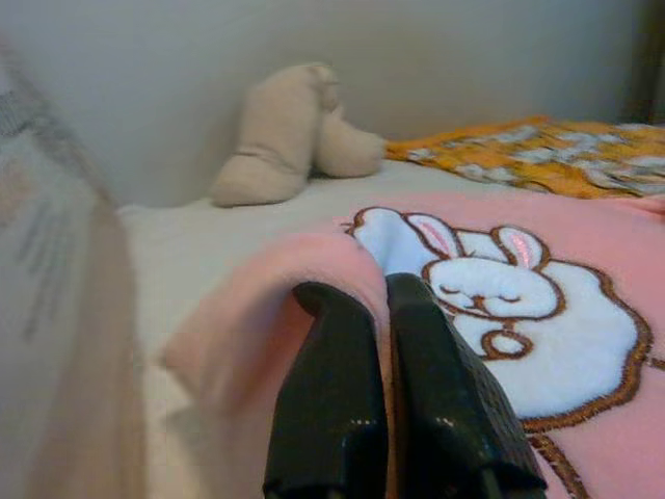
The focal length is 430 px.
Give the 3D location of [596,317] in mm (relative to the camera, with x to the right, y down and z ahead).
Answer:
(74, 19, 120)

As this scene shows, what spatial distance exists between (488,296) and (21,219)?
507mm

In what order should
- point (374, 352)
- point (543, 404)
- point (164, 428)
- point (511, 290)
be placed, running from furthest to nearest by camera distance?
point (164, 428), point (511, 290), point (543, 404), point (374, 352)

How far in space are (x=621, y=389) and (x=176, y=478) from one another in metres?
0.353

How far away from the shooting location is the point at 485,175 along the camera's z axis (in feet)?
3.347

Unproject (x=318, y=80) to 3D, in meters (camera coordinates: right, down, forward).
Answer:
(-0.044, -0.415, 1.039)

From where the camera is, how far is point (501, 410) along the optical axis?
0.198 feet

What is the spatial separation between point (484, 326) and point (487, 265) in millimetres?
20

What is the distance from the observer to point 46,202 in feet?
1.860

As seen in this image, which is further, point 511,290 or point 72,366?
point 72,366

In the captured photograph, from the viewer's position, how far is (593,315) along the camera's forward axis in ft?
0.395

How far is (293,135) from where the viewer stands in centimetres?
101.9

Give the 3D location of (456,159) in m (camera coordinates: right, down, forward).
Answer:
(0.326, -0.245, 1.151)

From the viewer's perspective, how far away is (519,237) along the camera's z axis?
144 millimetres

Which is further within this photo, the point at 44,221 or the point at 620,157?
the point at 620,157

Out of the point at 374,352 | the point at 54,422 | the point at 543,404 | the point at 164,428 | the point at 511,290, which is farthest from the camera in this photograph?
the point at 164,428

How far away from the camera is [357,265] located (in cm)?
8.6

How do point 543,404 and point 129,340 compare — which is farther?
point 129,340

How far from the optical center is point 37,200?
543mm

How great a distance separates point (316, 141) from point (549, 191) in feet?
1.817

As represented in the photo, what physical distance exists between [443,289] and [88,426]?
1.194ft

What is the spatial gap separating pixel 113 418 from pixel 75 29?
855mm

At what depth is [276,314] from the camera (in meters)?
0.095
